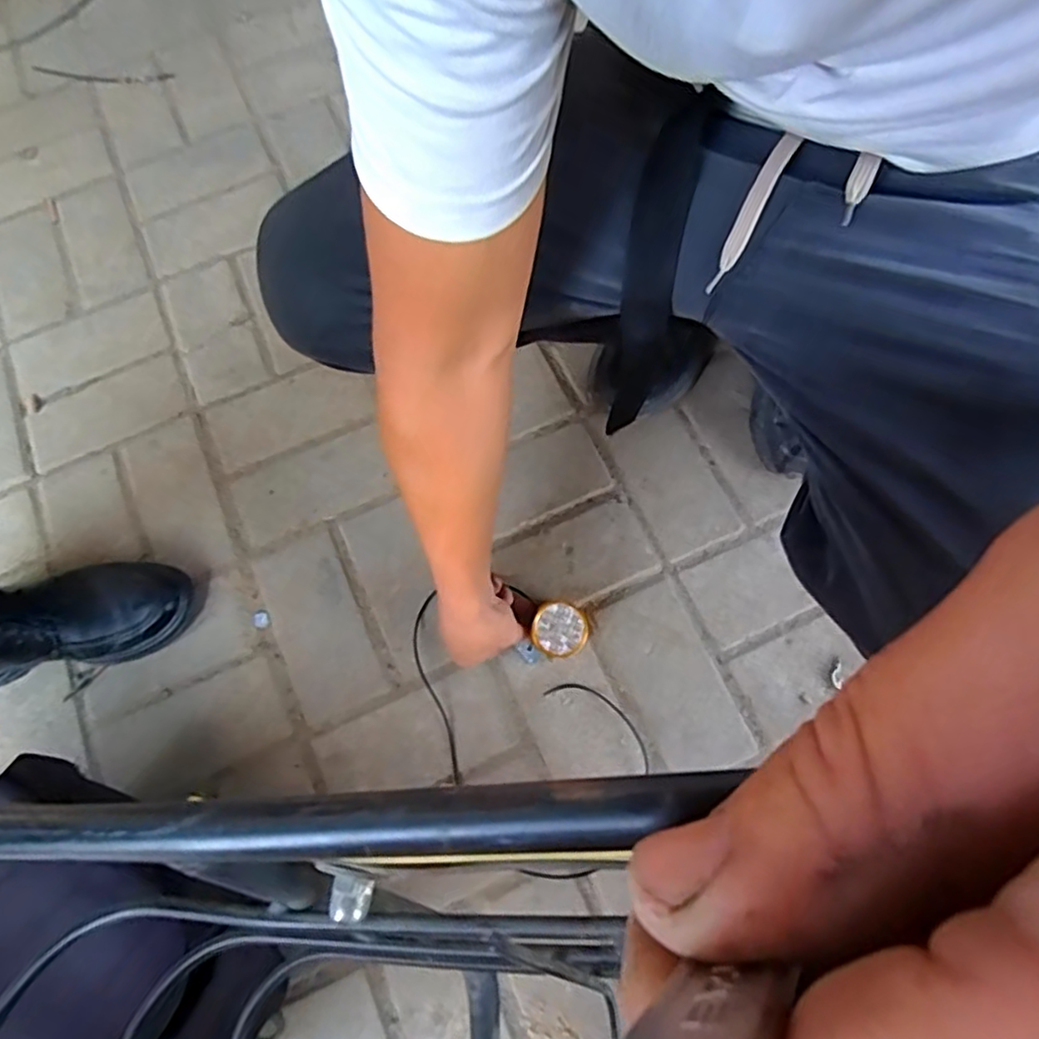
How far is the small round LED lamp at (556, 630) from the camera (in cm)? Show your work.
Edges: (529, 630), (591, 630)
Physical size: about 5.9 cm
Size in the image = 591 - 529 = 62 px
Focal length: about 650 px
Distance from the camera = focal length * physical size / size in the image = 650 * 5.9 / 62 = 61.9 cm
